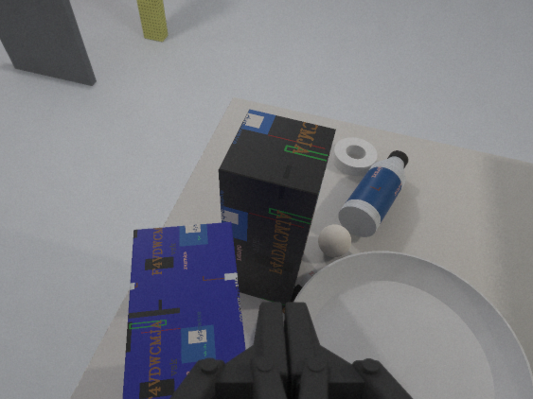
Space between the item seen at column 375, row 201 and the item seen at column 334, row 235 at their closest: 19 mm
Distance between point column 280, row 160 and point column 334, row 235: 194 mm
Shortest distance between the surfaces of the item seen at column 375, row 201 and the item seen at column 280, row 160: 68 mm
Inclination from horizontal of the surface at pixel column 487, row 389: 0°
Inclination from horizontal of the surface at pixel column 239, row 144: 0°
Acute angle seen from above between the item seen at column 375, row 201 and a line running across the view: 56°
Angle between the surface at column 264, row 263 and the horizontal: 90°
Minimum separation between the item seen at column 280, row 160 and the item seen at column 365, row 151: 167 mm
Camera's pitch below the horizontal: 50°
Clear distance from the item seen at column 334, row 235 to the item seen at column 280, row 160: 17 mm
